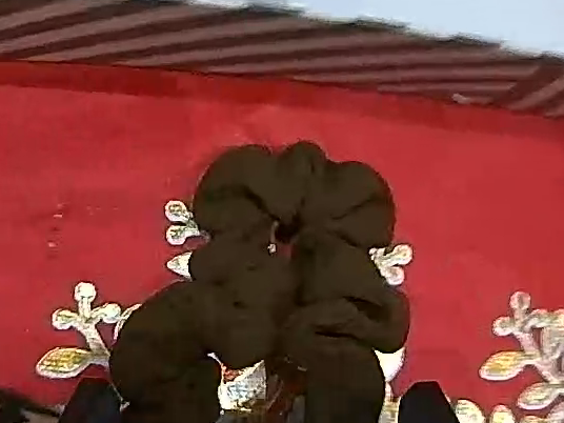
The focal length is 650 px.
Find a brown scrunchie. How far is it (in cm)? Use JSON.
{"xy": [284, 279], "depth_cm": 12.8}
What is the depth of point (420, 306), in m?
0.148
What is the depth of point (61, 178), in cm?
14.3
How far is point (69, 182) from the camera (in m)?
0.143
